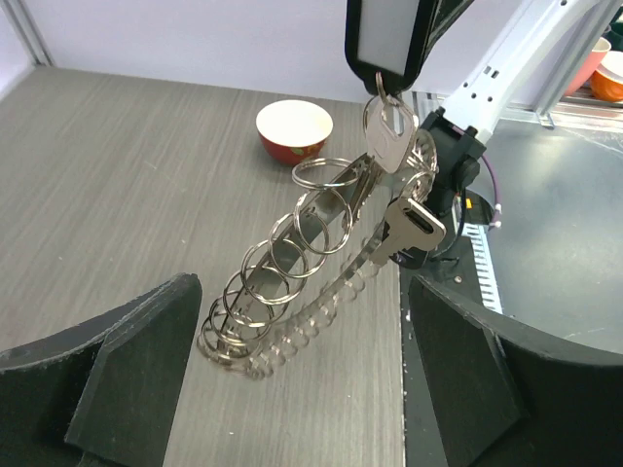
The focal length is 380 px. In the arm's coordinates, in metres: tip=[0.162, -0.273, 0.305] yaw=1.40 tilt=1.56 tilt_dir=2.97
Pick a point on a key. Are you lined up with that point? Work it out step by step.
Key: at (387, 146)
Where the gripper would land if lowered vertically: (297, 439)
Error right in the image: about 0.025 m
Error up in the image: about 0.019 m
Image right, in the arm's axes = (cos(yaw), sin(yaw)) = (cos(1.40), sin(1.40)) = (0.170, 0.985)
Image up, in the arm's axes = (-sin(yaw), cos(yaw)) = (-0.985, 0.170)
Move = error right * image right + error up * image up = 0.025 * (0.170, 0.985) + 0.019 * (-0.985, 0.170) = (-0.014, 0.028) m
Target = tip + move = (0.162, -0.273) + (-0.014, 0.028) = (0.148, -0.245) m
Length of the move = sqrt((-0.014)^2 + 0.028^2) = 0.031 m
Lined up (within 0.02 m)? 0.031 >= 0.02, so no
